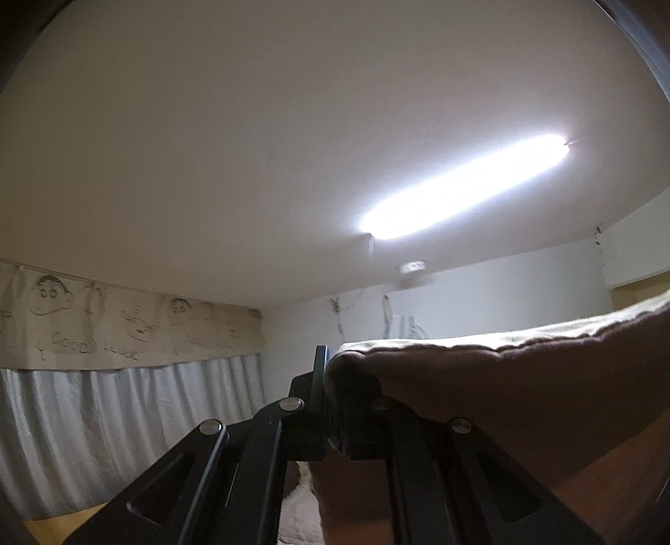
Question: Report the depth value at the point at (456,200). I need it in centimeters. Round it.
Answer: Somewhere near 50 cm.

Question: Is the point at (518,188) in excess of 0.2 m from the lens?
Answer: yes

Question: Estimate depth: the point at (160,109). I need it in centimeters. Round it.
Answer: 17 cm or so.

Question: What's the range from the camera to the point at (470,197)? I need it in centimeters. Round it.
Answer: Its depth is about 49 cm.

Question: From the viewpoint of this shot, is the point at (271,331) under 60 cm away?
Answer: no

